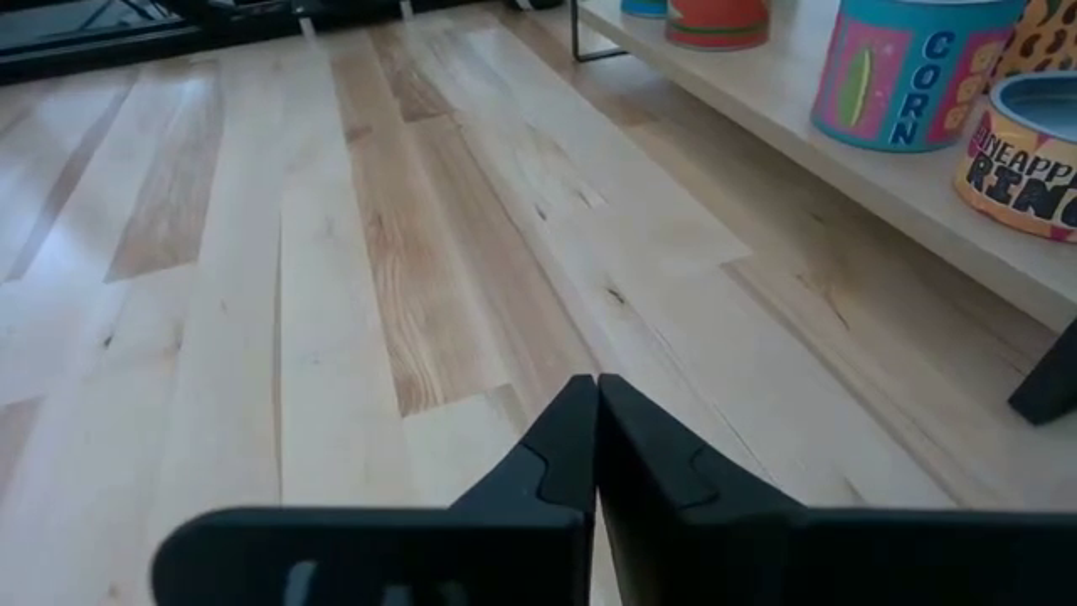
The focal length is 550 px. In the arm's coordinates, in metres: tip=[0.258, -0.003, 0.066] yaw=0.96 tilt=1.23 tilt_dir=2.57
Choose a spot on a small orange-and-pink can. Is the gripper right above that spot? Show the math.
Small orange-and-pink can: pixel (727, 32)
Where the gripper would land: (609, 569)
Offset right in the picture ≈ 0.096 m
Offset up in the picture ≈ 0.282 m
Picture right, in the arm's axes = (cos(yaw), sin(yaw)) = (cos(0.96), sin(0.96)) = (0.574, 0.819)
Picture up, in the arm's axes = (-sin(yaw), cos(yaw)) = (-0.819, 0.574)
Move = offset right * picture right + offset up * picture up = 0.096 * (0.574, 0.819) + 0.282 * (-0.819, 0.574) = (-0.176, 0.240) m
Goal = tip + move = (0.258, -0.003) + (-0.176, 0.240) = (0.082, 0.237) m
Length of the move = sqrt((-0.176)^2 + 0.240^2) = 0.298 m
Lined up (within 0.02 m)? 0.298 >= 0.02, so no
